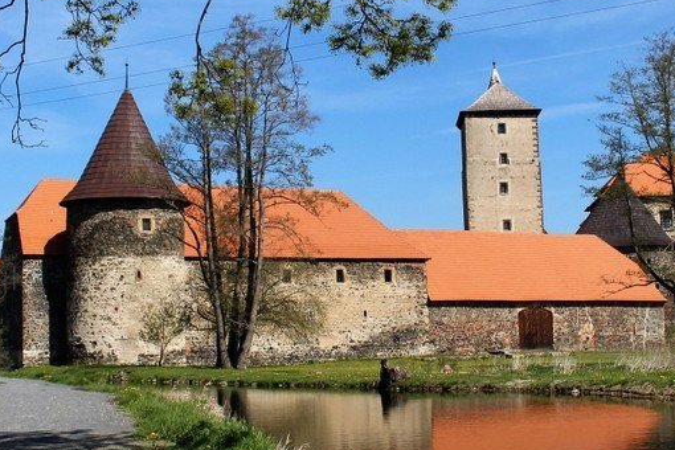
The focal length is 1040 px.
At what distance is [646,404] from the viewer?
2144 centimetres

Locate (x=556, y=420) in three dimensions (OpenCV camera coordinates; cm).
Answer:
(407, 363, 1918)

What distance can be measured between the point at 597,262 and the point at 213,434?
1373 inches

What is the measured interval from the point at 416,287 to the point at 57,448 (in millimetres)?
30623

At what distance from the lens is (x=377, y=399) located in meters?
25.7

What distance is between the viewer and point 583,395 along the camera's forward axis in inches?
947

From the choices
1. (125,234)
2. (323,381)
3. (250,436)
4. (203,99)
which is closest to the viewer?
(203,99)

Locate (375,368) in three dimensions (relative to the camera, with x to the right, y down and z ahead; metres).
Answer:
(1.23, 4.60, 33.60)

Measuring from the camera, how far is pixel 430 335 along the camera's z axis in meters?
42.2

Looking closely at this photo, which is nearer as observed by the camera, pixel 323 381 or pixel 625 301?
pixel 323 381

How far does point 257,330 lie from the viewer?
4019cm

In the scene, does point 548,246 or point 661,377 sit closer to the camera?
point 661,377

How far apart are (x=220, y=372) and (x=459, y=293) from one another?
1212 cm

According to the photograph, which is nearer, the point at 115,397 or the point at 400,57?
the point at 400,57

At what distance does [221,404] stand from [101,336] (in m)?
16.3

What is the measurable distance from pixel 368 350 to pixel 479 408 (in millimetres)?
19736

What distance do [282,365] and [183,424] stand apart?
25.4m

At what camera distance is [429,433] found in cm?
1787

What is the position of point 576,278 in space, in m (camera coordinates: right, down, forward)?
(10.05, 2.27, 43.23)

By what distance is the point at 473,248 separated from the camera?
44.8 meters

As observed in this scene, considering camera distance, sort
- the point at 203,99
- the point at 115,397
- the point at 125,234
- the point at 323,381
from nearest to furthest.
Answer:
1. the point at 203,99
2. the point at 115,397
3. the point at 323,381
4. the point at 125,234

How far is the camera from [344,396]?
26771 millimetres

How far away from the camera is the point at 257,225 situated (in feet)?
122
